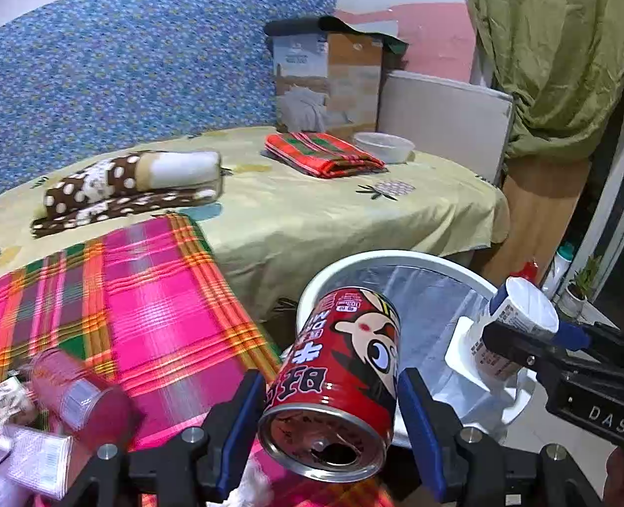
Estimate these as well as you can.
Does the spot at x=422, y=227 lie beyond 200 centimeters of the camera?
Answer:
No
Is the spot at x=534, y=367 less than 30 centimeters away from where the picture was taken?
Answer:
Yes
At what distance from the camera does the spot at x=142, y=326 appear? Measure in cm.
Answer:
24 centimeters
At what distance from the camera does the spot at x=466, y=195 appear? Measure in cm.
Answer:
82 centimeters
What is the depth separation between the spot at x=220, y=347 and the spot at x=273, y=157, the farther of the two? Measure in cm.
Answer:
76 centimeters
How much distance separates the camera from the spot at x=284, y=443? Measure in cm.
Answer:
10 centimeters
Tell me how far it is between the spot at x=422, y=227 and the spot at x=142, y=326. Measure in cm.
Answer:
66 centimeters
